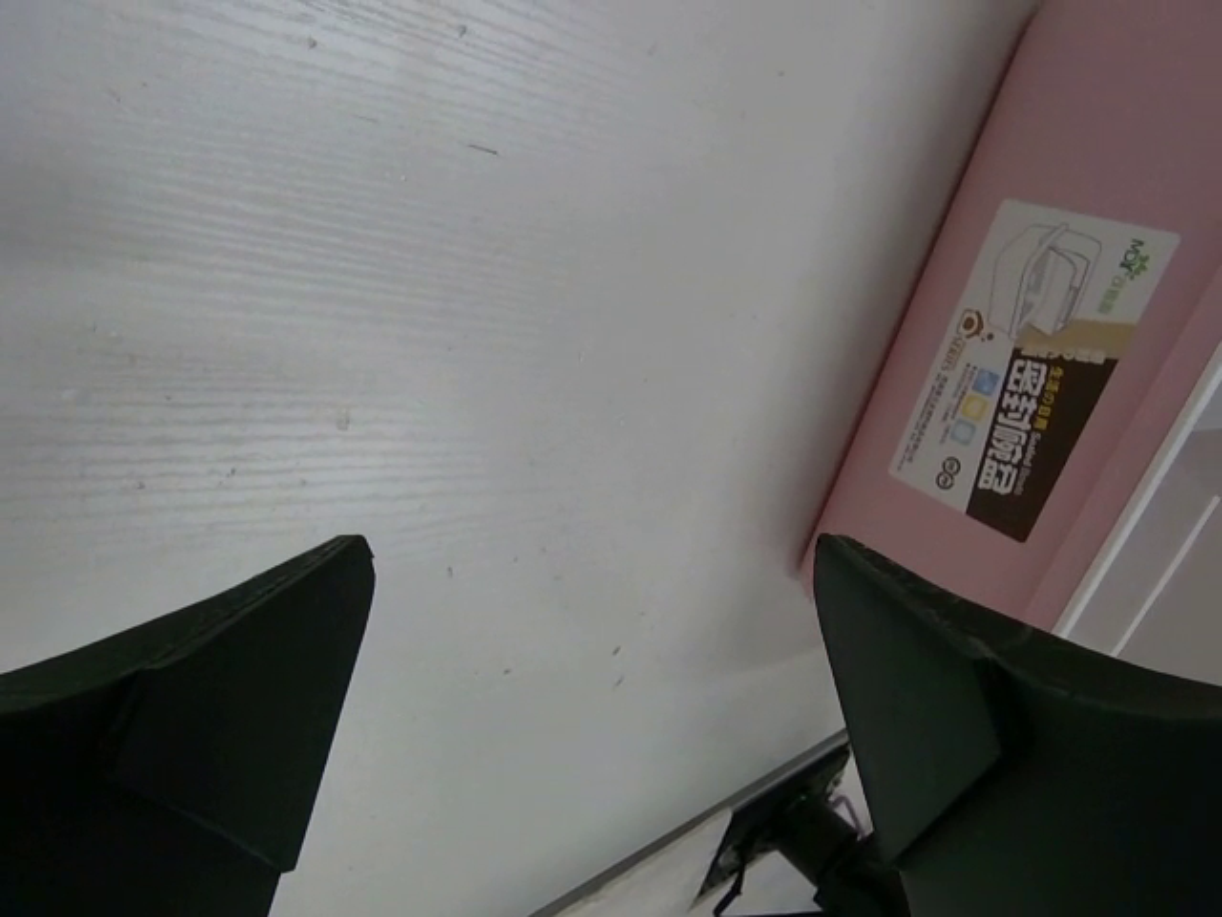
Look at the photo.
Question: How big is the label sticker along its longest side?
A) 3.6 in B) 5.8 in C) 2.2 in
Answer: B

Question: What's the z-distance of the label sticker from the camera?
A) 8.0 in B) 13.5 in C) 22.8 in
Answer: B

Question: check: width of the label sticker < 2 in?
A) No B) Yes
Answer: A

